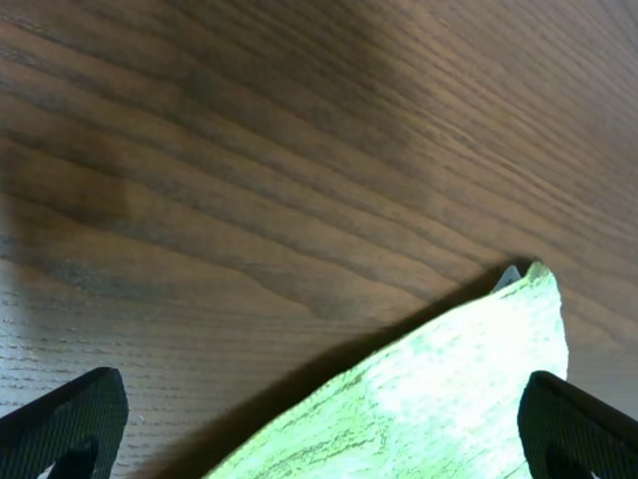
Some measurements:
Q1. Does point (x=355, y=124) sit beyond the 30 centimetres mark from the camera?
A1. no

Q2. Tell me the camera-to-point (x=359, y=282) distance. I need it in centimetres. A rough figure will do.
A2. approx. 19 centimetres

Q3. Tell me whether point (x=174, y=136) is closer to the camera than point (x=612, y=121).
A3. yes

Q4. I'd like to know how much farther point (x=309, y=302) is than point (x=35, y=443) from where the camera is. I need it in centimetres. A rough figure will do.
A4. approx. 11 centimetres

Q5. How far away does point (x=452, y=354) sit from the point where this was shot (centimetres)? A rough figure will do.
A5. approx. 22 centimetres

